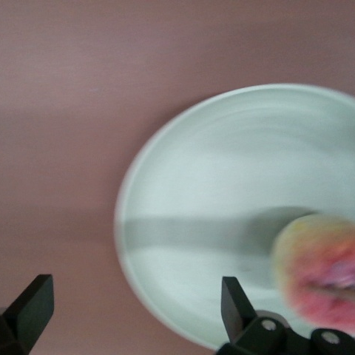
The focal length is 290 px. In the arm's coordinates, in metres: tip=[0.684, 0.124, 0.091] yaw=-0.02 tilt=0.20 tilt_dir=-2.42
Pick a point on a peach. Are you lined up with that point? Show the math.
Peach: at (334, 271)
Going straight down, the gripper lands at: (159, 225)
Error right in the picture ≈ 0.115 m
Error up in the picture ≈ -0.001 m
Picture right, in the arm's axes = (cos(yaw), sin(yaw)) = (cos(-0.02), sin(-0.02)) = (1.000, -0.020)
Picture up, in the arm's axes = (-sin(yaw), cos(yaw)) = (0.020, 1.000)
Move = error right × picture right + error up × picture up = 0.115 × (1.000, -0.020) + (-0.001) × (0.020, 1.000) = (0.115, -0.003) m
New position = tip + move = (0.684, 0.124) + (0.115, -0.003) = (0.799, 0.121) m
Length of the move = √(0.115² + (-0.003)²) = 0.115 m
Lined up (within 0.02 m)? 0.115 ≥ 0.02, so no
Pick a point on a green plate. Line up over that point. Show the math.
Green plate: at (231, 170)
Going straight down, the gripper lands at: (159, 225)
Error right in the picture ≈ 0.056 m
Error up in the picture ≈ 0.048 m
Picture right, in the arm's axes = (cos(yaw), sin(yaw)) = (cos(-0.02), sin(-0.02)) = (1.000, -0.020)
Picture up, in the arm's axes = (-sin(yaw), cos(yaw)) = (0.020, 1.000)
Move = error right × picture right + error up × picture up = 0.056 × (1.000, -0.020) + 0.048 × (0.020, 1.000) = (0.057, 0.047) m
New position = tip + move = (0.684, 0.124) + (0.057, 0.047) = (0.741, 0.171) m
Length of the move = √(0.057² + 0.047²) = 0.074 m
Already lined up (within 0.02 m)? 0.074 ≥ 0.02, so no
